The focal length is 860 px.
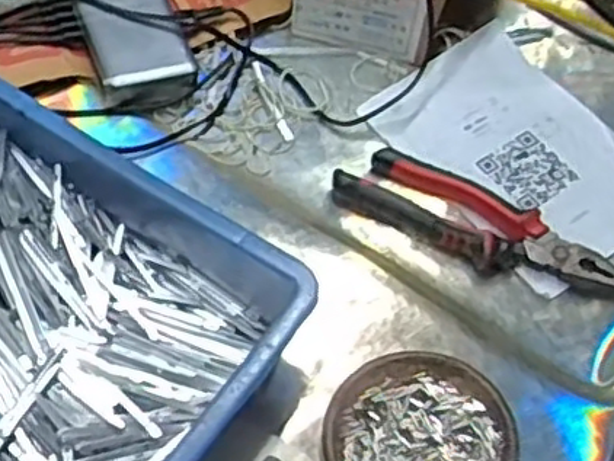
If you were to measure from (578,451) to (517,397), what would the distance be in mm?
49

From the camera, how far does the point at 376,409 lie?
52.9 centimetres

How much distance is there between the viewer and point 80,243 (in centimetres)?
54.4

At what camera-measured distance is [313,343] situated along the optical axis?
1.914 ft

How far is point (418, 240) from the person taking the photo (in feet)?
2.015

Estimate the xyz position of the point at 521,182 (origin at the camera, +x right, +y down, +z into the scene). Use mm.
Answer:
(158, -35, 657)

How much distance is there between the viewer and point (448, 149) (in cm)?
66.7

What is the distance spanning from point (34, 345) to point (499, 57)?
43.6 cm

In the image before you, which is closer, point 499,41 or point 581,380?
point 581,380

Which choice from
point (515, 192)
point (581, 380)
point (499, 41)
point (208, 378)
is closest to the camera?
point (208, 378)

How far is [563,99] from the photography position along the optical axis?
2.308 ft

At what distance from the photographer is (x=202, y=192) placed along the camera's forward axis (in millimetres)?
609

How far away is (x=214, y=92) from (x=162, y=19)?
6.9cm

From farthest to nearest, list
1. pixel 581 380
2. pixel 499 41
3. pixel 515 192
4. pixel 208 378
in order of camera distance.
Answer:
pixel 499 41
pixel 515 192
pixel 581 380
pixel 208 378

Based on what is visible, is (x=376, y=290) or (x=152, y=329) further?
(x=376, y=290)

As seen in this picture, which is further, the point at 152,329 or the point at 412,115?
the point at 412,115

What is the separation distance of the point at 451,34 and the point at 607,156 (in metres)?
0.154

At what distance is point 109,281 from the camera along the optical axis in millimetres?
538

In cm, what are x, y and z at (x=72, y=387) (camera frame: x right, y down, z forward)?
(-13.8, 9.2, 48.8)

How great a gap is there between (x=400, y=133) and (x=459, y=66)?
0.265 feet

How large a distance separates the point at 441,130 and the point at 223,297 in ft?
0.771

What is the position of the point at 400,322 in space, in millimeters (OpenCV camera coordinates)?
(62, 62, 576)

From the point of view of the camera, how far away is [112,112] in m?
0.654
